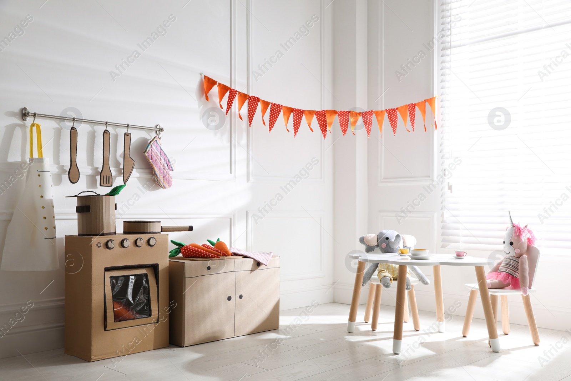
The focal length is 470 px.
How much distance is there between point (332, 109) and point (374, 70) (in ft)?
1.62

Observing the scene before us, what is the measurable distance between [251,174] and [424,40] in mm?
1764

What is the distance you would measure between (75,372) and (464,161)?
2899 mm

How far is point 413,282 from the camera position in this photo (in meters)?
2.92

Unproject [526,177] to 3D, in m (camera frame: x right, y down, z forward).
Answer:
(1.66, -0.09, 3.24)

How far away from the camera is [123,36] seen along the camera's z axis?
289 cm

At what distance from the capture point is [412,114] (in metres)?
3.65

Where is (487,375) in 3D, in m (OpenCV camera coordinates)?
(0.92, 0.84, 2.14)

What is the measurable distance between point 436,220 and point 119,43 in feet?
8.53

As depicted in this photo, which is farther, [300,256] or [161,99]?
[300,256]

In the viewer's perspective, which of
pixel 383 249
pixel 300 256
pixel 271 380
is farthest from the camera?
pixel 300 256

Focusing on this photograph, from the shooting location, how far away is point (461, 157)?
11.7ft

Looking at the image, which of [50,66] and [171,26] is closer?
[50,66]

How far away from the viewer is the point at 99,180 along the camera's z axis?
9.09 ft

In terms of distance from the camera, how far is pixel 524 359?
7.83 feet

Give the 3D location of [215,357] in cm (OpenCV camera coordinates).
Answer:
(-36, 86, 242)

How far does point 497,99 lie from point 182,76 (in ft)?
7.34

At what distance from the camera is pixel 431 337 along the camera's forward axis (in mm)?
2840

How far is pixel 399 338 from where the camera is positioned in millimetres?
2479

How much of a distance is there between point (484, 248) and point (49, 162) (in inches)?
115

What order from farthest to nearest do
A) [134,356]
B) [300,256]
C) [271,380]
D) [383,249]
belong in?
1. [300,256]
2. [383,249]
3. [134,356]
4. [271,380]

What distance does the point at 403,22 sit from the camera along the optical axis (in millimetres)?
3932

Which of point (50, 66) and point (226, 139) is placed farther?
point (226, 139)
